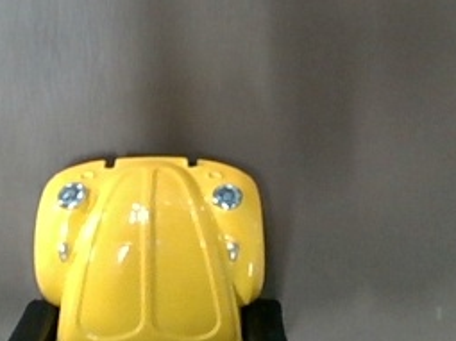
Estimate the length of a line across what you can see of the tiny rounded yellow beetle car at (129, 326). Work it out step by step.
Actual span ≈ 3.4 cm
Edge pixels: (58, 326), (240, 326)
Apparent span = 240 - 58 = 182 px
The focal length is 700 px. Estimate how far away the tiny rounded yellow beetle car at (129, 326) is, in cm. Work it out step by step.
Distance from the camera = focal length · actual span / apparent span = 700 · 3.4 / 182 = 13.1 cm
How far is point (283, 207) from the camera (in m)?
0.155
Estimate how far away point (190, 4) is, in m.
0.145
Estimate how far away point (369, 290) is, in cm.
16.0
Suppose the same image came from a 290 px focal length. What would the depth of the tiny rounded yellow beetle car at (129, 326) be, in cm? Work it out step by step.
Distance from the camera = focal length · actual span / apparent span = 290 · 3.4 / 182 = 5.4 cm
